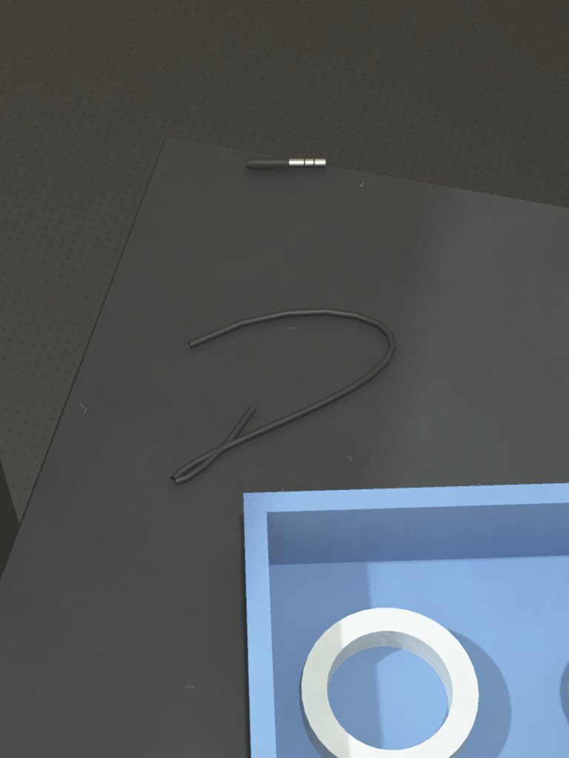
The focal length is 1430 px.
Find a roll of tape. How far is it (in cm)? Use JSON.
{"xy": [396, 635], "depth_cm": 88.4}
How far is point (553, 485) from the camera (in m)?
0.883
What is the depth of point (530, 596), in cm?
92.0
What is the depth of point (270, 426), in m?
0.987
